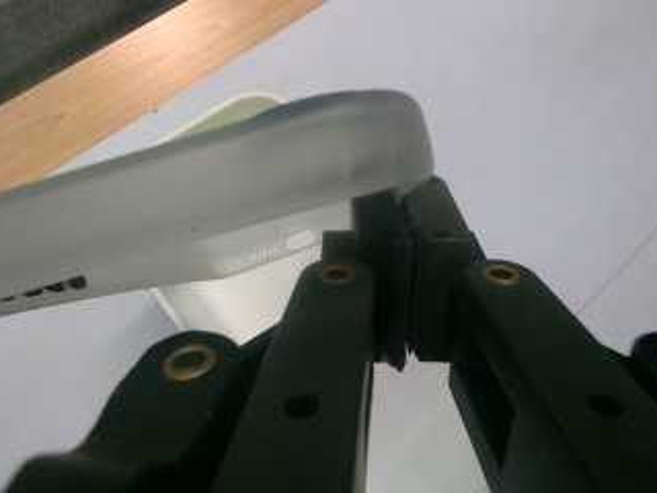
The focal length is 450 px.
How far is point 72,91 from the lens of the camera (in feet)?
1.189

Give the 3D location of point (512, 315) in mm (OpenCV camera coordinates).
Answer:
(29, 11, 69)

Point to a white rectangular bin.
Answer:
(239, 298)

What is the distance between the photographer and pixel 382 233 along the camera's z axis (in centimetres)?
9.1

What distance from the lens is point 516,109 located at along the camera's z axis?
0.316m

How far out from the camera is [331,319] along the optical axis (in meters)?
0.071

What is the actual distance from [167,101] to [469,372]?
315mm

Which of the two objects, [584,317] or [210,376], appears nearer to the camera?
[210,376]

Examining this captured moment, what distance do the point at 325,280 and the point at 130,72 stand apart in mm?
356

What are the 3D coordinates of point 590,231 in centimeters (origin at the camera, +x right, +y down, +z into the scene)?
(17.2, -1.0, 28.0)

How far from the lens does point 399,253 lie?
3.47 inches

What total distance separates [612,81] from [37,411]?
1.443ft

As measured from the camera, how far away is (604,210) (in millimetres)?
284

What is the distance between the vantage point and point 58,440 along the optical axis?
0.253 meters

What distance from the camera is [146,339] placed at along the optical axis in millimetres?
271

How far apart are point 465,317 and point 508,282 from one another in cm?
1.0

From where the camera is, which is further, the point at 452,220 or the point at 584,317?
the point at 584,317

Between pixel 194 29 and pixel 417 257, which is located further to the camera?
pixel 194 29
